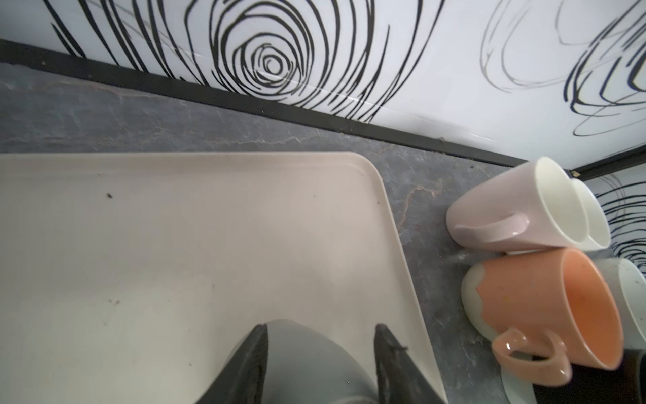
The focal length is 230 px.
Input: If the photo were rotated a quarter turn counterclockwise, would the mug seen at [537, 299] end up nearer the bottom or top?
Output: top
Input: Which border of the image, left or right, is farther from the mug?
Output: left
